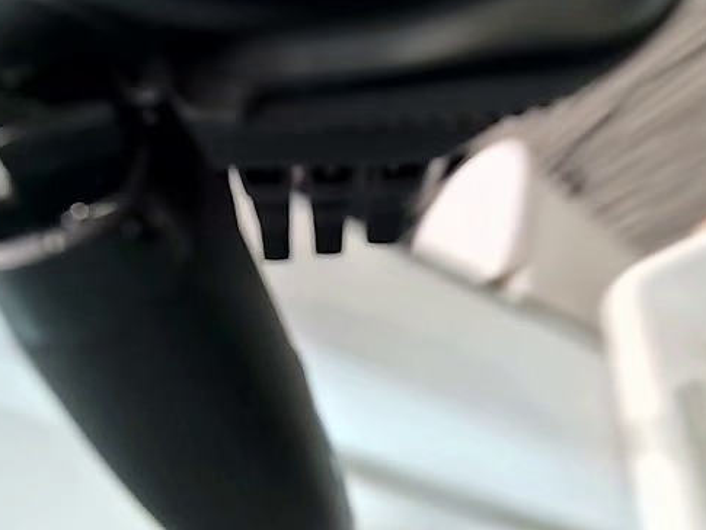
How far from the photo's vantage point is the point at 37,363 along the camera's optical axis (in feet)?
0.23

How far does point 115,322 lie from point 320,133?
42 mm

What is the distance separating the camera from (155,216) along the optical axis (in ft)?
0.20

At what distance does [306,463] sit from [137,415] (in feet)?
0.13

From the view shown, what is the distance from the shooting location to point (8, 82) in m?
0.05

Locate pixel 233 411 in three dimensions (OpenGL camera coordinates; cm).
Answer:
(-2.2, -2.7, -8.1)

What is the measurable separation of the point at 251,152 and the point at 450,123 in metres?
0.03

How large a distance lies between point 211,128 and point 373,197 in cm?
3.9

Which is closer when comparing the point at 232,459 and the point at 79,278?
the point at 79,278

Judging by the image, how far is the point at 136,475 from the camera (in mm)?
86

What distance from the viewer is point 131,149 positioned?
59mm

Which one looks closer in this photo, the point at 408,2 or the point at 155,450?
the point at 408,2

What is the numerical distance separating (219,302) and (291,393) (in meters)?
0.03

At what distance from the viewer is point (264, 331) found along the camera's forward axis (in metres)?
0.08

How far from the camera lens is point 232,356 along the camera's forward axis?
76mm

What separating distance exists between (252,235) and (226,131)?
0.167 ft

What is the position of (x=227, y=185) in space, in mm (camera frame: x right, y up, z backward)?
(-21, 13, -73)

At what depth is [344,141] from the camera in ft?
0.22

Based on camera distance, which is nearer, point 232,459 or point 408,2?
point 408,2

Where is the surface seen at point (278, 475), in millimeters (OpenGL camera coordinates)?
(-16, -46, -95)

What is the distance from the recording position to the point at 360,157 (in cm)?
7.0
